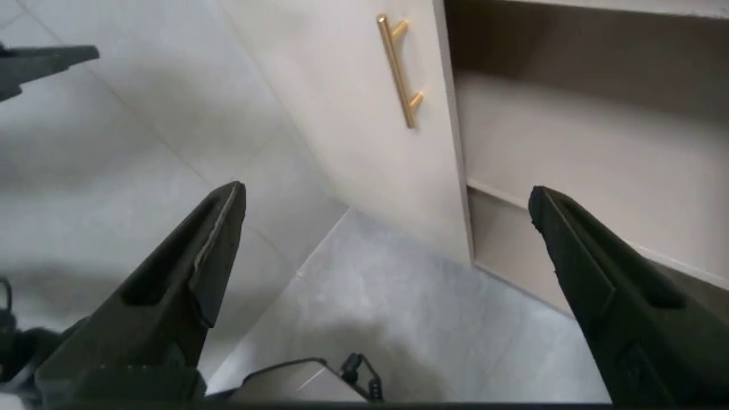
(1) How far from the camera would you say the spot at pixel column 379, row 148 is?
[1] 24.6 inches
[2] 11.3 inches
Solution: 1
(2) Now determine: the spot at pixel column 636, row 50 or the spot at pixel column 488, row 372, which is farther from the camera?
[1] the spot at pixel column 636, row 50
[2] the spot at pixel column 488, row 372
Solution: 2
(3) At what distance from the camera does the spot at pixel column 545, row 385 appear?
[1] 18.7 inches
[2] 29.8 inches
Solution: 2
